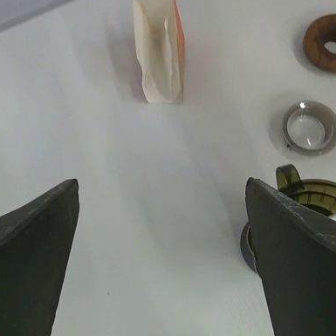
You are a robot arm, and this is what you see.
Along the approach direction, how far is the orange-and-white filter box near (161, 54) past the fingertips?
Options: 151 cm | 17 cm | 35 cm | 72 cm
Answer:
35 cm
